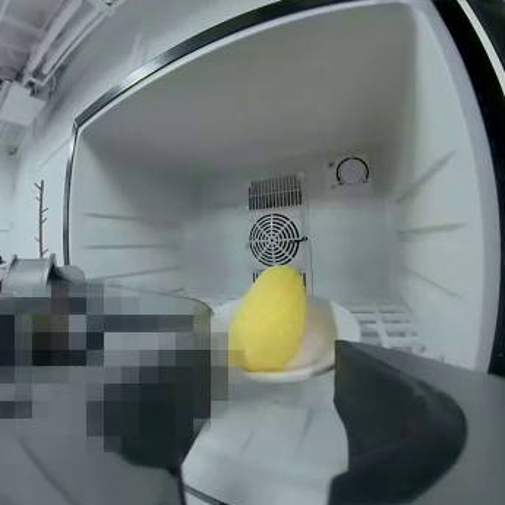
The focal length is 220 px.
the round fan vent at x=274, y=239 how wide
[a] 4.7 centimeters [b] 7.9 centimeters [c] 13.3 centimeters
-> [b] 7.9 centimeters
